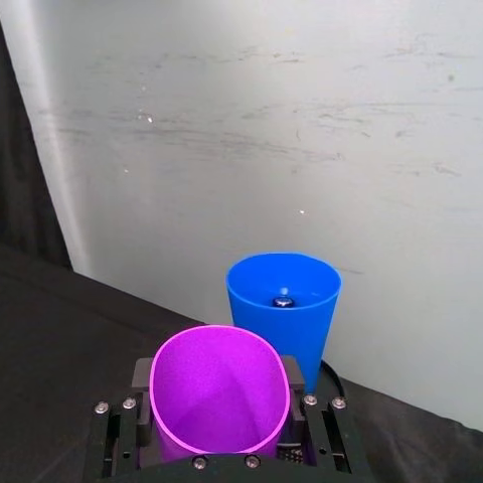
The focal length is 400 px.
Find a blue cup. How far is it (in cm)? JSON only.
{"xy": [263, 281], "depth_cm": 24.9}
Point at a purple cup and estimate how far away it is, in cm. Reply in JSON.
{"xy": [218, 376], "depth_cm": 16.8}
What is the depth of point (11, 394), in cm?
39.0
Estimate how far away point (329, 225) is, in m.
0.647
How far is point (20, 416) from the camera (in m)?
0.364
